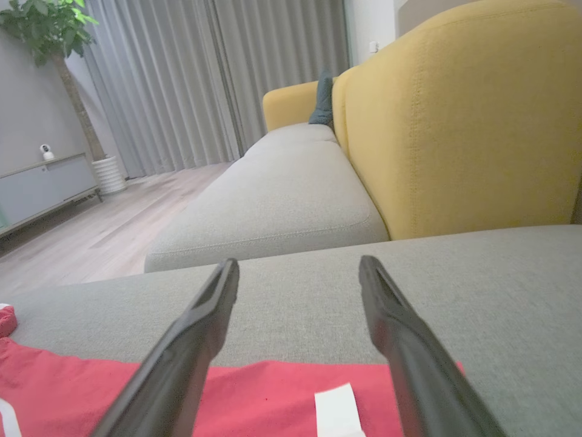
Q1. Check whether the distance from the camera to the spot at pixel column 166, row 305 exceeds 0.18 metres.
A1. Yes

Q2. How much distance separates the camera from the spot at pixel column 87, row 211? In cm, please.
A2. 277 centimetres

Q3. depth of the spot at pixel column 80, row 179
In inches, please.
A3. 111 inches

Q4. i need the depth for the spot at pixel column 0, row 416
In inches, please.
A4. 9 inches

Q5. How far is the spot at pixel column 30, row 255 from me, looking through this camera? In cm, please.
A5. 191 centimetres

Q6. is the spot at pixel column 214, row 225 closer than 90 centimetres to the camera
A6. Yes

